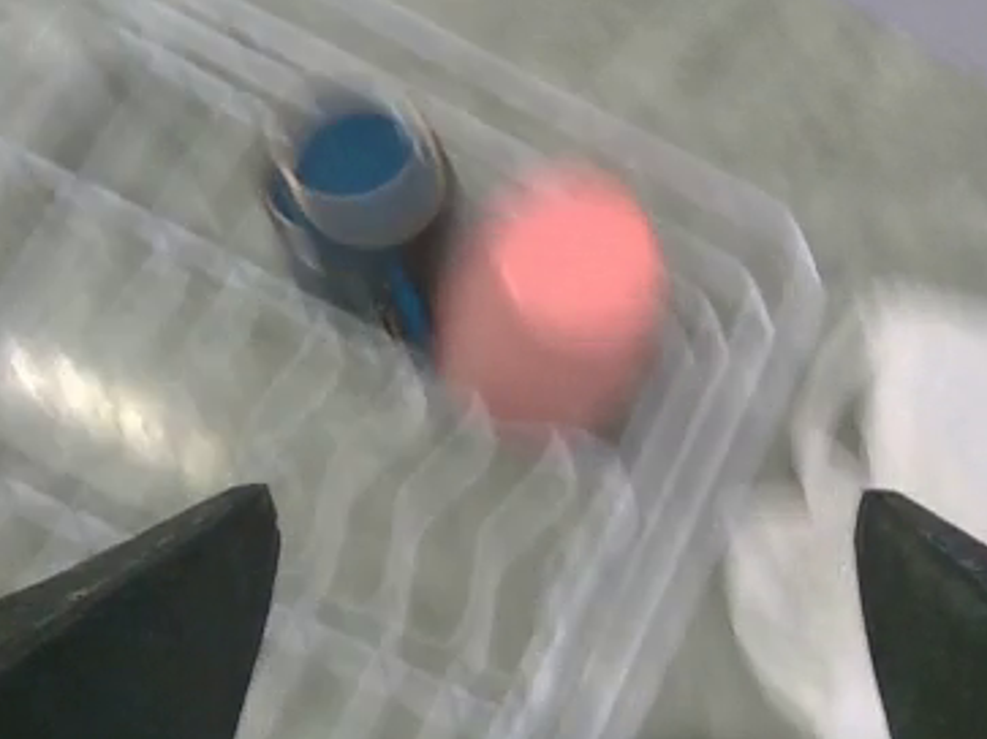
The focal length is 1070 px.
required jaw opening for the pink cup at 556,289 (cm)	6.8
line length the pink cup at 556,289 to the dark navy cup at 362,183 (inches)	3.0
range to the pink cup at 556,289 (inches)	12.6
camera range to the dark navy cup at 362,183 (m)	0.342
